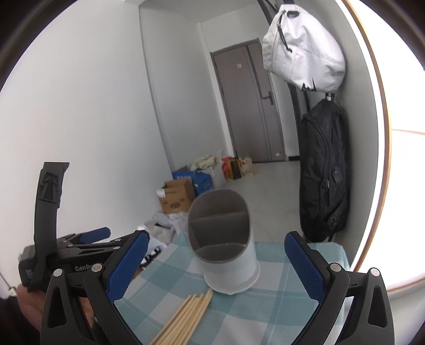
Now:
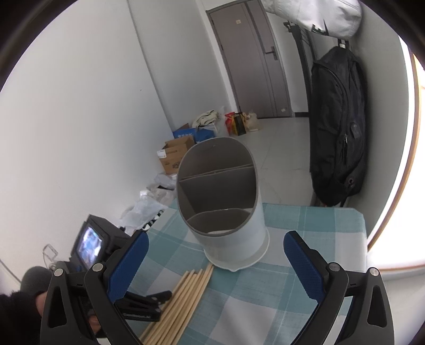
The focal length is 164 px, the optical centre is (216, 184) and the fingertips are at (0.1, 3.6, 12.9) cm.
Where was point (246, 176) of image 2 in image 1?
[241, 220]
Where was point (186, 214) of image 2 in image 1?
[194, 247]
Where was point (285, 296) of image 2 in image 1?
[274, 312]
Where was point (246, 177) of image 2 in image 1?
[242, 221]
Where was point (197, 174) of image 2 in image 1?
[204, 217]
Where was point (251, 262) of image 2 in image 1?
[245, 286]
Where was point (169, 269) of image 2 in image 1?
[173, 294]
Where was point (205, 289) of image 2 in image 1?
[205, 309]
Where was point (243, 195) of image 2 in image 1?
[238, 235]
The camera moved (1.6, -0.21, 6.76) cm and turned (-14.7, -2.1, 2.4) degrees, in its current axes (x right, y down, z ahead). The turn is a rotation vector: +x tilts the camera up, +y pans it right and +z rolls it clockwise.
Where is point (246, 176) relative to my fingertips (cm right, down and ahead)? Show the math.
Same point in image 1: (241, 220)
Lens distortion: small
With the camera's turn undone = (241, 220) rotated by (14.7, 2.1, -2.4) degrees = (247, 176)
Disparity in x = 247 - 246 = 1 px, too small to triangulate
Depth by eye ≈ 20.7 cm
Right of the camera = (x - centre x) * depth / focal length = (246 - 216) * 20.7 / 164 = 3.8 cm
Down from the camera = (y - centre y) * depth / focal length = (176 - 184) * 20.7 / 164 = -1.0 cm
From the fingertips = (right, down, depth) - fingertips = (3.8, -1.0, 20.7) - (0.1, 3.6, 12.9) = (3.7, -4.6, 7.8) cm
Between the fingers? no
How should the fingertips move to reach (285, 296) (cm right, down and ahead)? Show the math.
Same point in image 1: (274, 312)
Lens distortion: too large to triangulate
Depth by eye ≈ 17.5 cm
Right of the camera ≈ 9.6 cm
Down from the camera ≈ 15.6 cm
From the fingertips = (right, down, depth) - fingertips = (9.6, 15.6, 17.5) - (0.1, 3.6, 12.9) = (9.5, 12.0, 4.6) cm
Between the fingers? no
